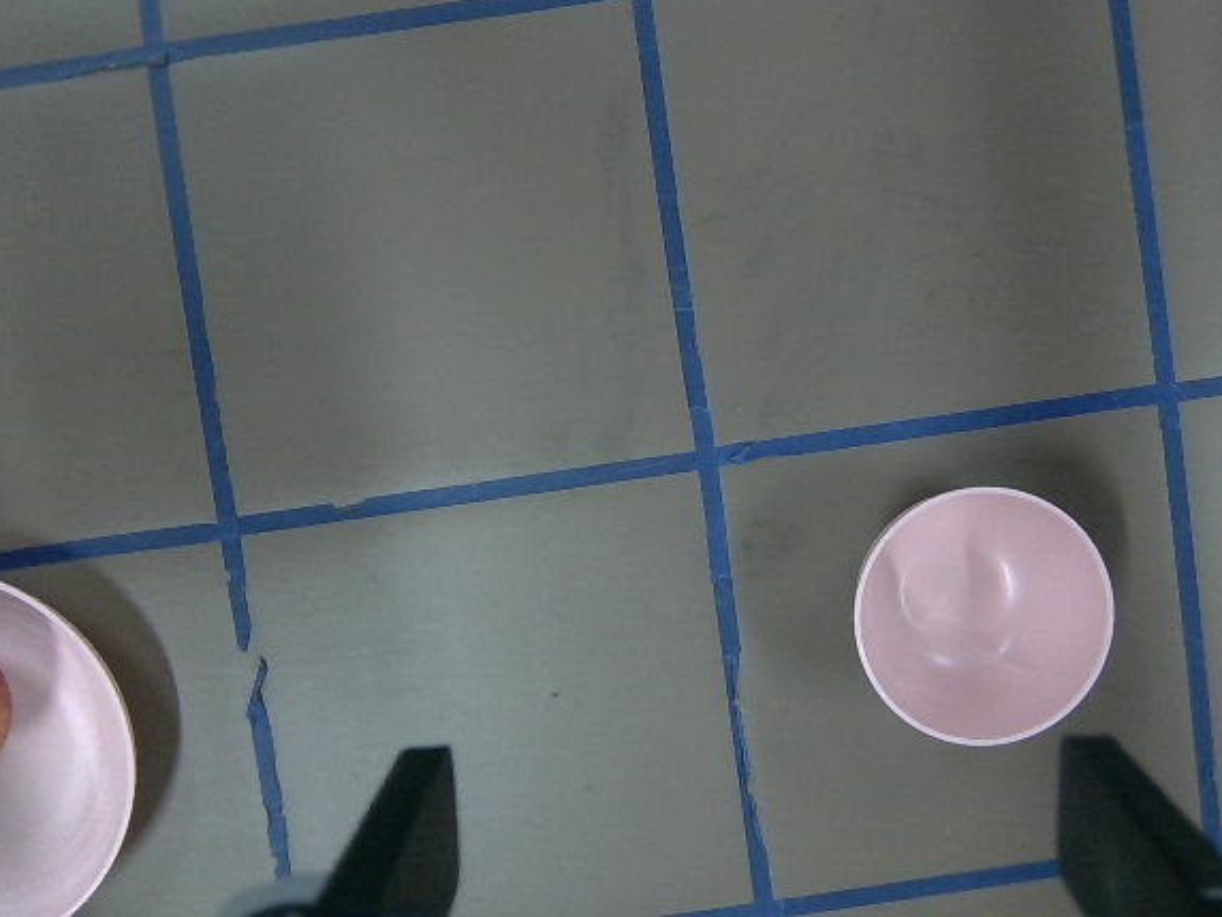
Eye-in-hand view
1. Once the photo is flipped left to right, which side of the frame holds the apple, left or right?
right
2. If this photo were cropped to just its left half, would most of the apple survive the crop?
yes
3. Which way should the gripper drift, right or left, to steer clear of the bowl at pixel (x=983, y=605)?
left
